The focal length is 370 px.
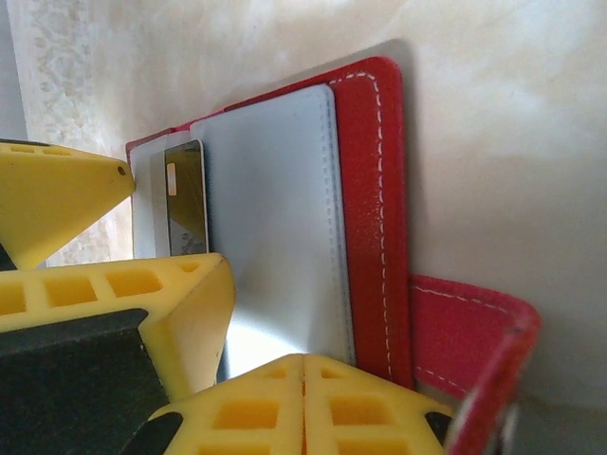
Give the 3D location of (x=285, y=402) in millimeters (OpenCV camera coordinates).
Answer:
(-3, 31, 68)

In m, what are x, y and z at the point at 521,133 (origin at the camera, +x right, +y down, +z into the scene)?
(0.033, -0.015, 0.056)

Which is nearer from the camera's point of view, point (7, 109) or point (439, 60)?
point (439, 60)

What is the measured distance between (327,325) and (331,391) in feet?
0.057

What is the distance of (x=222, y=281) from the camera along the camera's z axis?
0.307 feet

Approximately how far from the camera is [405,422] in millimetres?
61

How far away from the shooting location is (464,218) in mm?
64

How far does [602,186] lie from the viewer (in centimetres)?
4.9

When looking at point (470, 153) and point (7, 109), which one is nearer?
point (470, 153)

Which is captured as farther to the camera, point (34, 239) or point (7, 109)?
point (7, 109)

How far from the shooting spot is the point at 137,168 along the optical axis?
16.9 centimetres

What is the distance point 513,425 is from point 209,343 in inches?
2.44

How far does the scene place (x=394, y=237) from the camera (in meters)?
0.072

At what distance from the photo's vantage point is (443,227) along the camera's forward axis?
68mm

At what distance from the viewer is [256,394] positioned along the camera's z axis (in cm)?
7.1

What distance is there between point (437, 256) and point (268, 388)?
0.135ft

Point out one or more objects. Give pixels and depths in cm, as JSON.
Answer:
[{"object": "grey inner panel", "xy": [275, 209], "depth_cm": 9.5}]

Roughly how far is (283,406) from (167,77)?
5.14 inches
